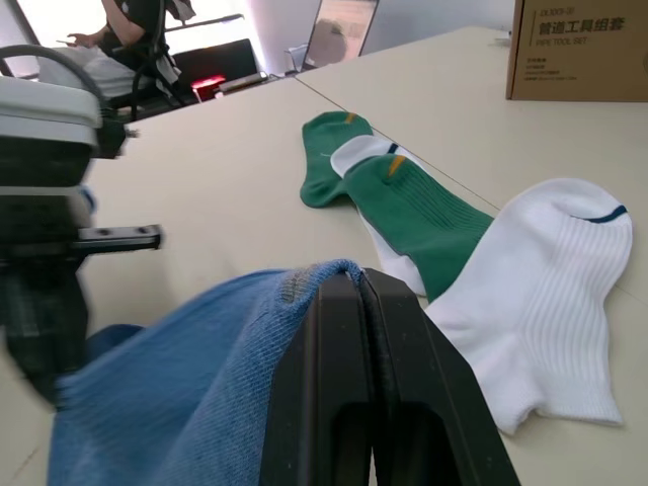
farther from camera: the point at (519,416) or the point at (300,157)?
That would be the point at (300,157).
How much farther into the scene does the point at (338,225) lie than the point at (627,471)?
My estimate is 16.5cm.
Of the point at (482,207) and the point at (399,323), which is a longer way from the camera?
Farther: the point at (482,207)
